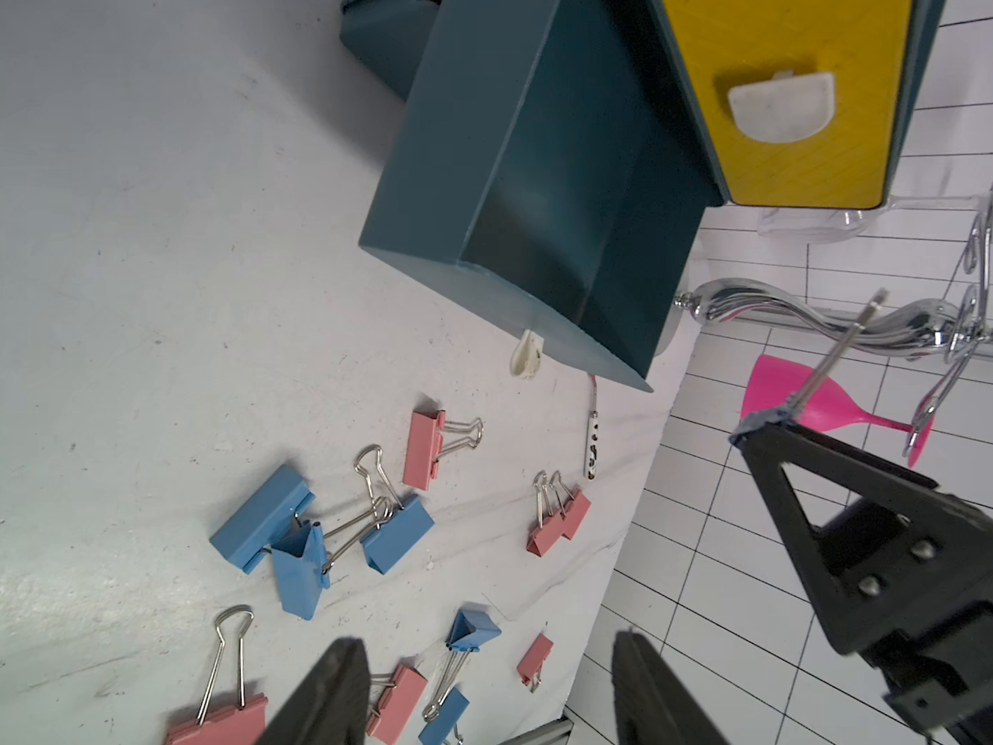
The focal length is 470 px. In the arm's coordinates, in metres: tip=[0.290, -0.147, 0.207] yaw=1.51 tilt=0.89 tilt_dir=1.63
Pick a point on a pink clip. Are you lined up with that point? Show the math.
Pink clip: pixel (399, 698)
Spot straight below the gripper: (142, 403)
Offset right in the image ≈ 0.115 m
Offset up in the image ≈ -0.278 m
Image right, in the arm's axes = (cos(yaw), sin(yaw)) = (cos(1.51), sin(1.51)) = (0.061, 0.998)
Image up, in the arm's axes = (-sin(yaw), cos(yaw)) = (-0.998, 0.061)
Move = offset right * image right + offset up * image up = 0.115 * (0.061, 0.998) + (-0.278) * (-0.998, 0.061) = (0.284, 0.098) m
Goal = tip + move = (0.290, -0.147) + (0.284, 0.098) = (0.574, -0.049) m
Distance to move = sqrt(0.284^2 + 0.098^2) = 0.300 m
Lined up (within 0.02 m)? 0.300 >= 0.02, so no
